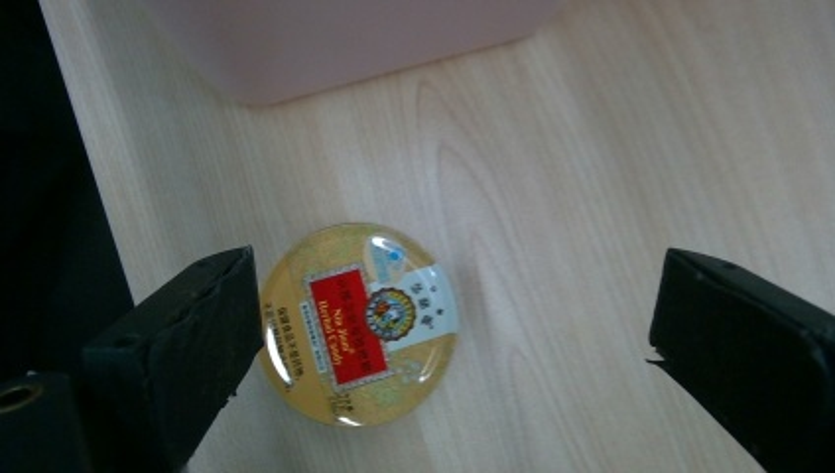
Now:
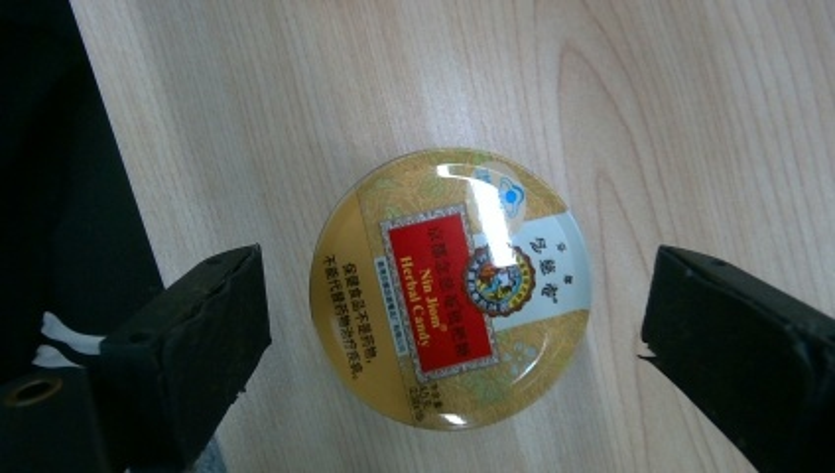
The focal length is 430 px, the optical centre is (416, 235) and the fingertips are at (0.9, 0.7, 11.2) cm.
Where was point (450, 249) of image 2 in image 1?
[353, 294]
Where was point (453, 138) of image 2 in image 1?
[363, 214]
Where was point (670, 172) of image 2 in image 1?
[524, 231]
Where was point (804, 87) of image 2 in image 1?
[613, 167]
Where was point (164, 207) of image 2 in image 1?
[146, 273]
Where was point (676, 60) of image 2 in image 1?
[521, 151]
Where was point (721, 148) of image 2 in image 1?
[560, 212]
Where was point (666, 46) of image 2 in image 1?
[514, 142]
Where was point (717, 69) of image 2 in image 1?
[551, 157]
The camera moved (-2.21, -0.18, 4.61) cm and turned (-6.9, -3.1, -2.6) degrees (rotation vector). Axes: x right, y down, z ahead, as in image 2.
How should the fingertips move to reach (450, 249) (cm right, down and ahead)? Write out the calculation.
Match in image 1: (353, 294)
Lens distortion: small
Corrected for the turn = (353, 294) rotated by (6.9, 3.1, 2.6) degrees = (376, 239)
Parallax in x = 376 - 450 = -74 px
Pixels from centre = 376 - 416 = -40 px
Depth = (focal length * move right - pixels from centre * move ahead) / parallax = (430 * (-2.21) - (-40) * 4.61) / (-74) = (-950.3 - (-184.4)) / (-74) = -765.9 / (-74) = 10.3 cm
Right of the camera = (x - centre x) * depth / focal length = (450 - 416) * 10.3 / 430 = 0.8 cm
Down from the camera = (y - centre y) * depth / focal length = (249 - 235) * 10.3 / 430 = 0.3 cm
Offset = (right, down, depth) - fingertips = (0.8, 0.3, 10.3) - (0.9, 0.7, 11.2) = (-0.1, -0.4, -0.9) cm
Between the fingers? yes
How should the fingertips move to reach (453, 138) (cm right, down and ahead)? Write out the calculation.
Match in image 1: (363, 214)
Lens distortion: small
Corrected for the turn = (363, 214) rotated by (6.9, 3.1, 2.6) degrees = (388, 160)
Parallax in x = 388 - 453 = -65 px
Pixels from centre = 388 - 416 = -28 px
Depth = (focal length * move right - pixels from centre * move ahead) / parallax = (430 * (-2.21) - (-28) * 4.61) / (-65) = (-950.3 - (-129.08)) / (-65) = -821.22 / (-65) = 12.6 cm
Right of the camera = (x - centre x) * depth / focal length = (453 - 416) * 12.6 / 430 = 1.1 cm
Down from the camera = (y - centre y) * depth / focal length = (138 - 235) * 12.6 / 430 = -2.8 cm
Offset = (right, down, depth) - fingertips = (1.1, -2.8, 12.6) - (0.9, 0.7, 11.2) = (0.2, -3.5, 1.4) cm
Between the fingers? no
